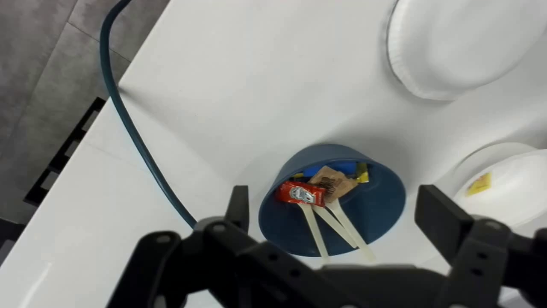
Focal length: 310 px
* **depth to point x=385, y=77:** 33.1 cm
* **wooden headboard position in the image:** can't see any wooden headboard
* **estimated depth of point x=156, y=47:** 29.2 cm
